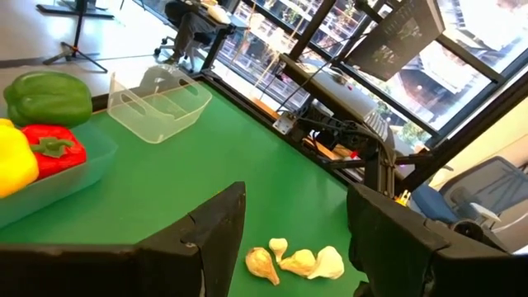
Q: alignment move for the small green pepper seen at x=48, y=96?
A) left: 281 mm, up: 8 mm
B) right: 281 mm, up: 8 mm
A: A)
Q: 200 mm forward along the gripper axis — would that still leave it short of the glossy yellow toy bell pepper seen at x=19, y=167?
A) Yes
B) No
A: B)
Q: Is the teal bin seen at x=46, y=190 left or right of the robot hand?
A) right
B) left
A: B)
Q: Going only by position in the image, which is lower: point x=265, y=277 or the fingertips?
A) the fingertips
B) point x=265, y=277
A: B)
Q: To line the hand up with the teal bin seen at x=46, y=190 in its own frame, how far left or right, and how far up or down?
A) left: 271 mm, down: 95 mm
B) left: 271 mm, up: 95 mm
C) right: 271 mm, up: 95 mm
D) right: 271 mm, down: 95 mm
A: A)
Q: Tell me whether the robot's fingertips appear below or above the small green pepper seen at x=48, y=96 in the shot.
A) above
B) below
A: B)
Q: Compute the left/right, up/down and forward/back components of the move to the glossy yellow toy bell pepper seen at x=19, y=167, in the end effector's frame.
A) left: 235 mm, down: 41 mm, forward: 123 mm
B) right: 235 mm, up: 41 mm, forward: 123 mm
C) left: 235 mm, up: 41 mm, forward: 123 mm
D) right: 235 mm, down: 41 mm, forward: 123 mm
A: A)
